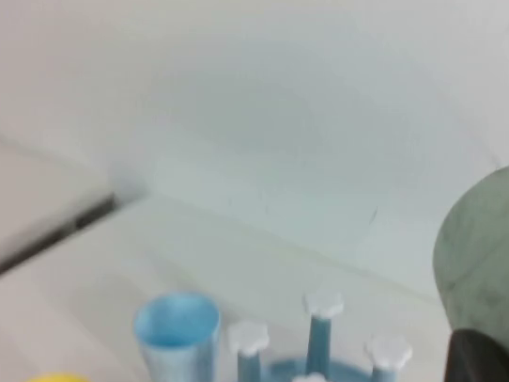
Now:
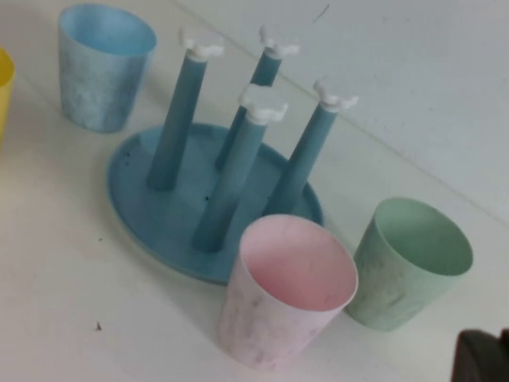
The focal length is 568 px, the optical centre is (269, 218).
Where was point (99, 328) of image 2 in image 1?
out of view
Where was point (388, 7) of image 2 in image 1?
[436, 197]
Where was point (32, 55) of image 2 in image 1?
[127, 333]
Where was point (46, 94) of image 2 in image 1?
[141, 374]
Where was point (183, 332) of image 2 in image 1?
out of view
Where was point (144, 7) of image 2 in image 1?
[218, 240]
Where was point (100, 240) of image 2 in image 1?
out of view
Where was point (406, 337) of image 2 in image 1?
out of view
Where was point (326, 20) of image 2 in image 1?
[381, 216]
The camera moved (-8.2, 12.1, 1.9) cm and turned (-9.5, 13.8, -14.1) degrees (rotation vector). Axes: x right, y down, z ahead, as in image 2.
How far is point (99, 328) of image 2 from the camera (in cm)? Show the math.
Match in image 1: out of view, so can't triangulate
Depth by eye ~ 36.6 cm
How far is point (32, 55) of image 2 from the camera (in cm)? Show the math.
Match in image 1: (127, 333)
Lens distortion: small
With the camera's turn undone = (127, 333) rotated by (9.5, -13.8, 14.1) degrees = (-41, 186)
Shift in y = 186 - 55 = 131 px
Pixels from centre = 186 - 218 = -32 px
Depth = (focal length * move down - pixels from centre * move ahead) / shift = (568 * 12.1 - (-32) * 1.9) / 131 = (6872.8 - (-60.8)) / 131 = 6933.6 / 131 = 52.9 cm
